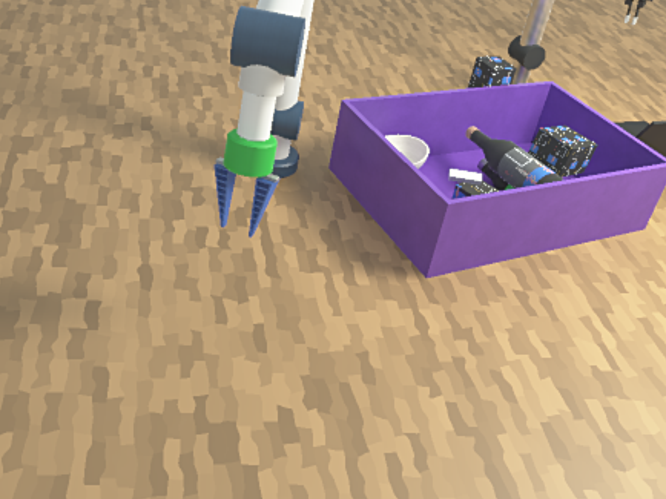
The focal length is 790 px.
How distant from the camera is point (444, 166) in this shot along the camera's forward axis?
1847mm

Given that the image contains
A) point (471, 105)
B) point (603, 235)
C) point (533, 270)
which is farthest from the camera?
point (471, 105)

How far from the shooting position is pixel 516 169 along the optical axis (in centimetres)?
165.2

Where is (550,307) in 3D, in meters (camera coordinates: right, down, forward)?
(0.405, 0.109, 1.488)

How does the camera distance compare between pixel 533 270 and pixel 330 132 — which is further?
pixel 330 132

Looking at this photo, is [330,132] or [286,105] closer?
[286,105]

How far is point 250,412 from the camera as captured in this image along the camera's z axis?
3.838 feet

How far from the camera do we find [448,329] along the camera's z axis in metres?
1.39

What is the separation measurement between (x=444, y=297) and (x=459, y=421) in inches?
11.60

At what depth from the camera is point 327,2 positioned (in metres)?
2.62

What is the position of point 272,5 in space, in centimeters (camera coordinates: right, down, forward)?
(-8.7, -34.9, 111.8)

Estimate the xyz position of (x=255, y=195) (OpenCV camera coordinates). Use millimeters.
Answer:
(-117, -81, 1196)

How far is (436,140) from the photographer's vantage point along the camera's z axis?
6.085ft

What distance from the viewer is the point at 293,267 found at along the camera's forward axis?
145.6 centimetres

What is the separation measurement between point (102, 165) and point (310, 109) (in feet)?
1.89

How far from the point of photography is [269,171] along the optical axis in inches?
46.47

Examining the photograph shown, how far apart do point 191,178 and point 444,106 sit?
601 mm

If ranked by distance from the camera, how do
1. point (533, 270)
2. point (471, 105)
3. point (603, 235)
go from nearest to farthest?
point (533, 270) → point (603, 235) → point (471, 105)

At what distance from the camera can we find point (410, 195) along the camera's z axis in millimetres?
1495

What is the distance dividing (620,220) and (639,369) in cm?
42.2

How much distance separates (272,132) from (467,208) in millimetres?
456

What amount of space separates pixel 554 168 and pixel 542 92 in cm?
33.5
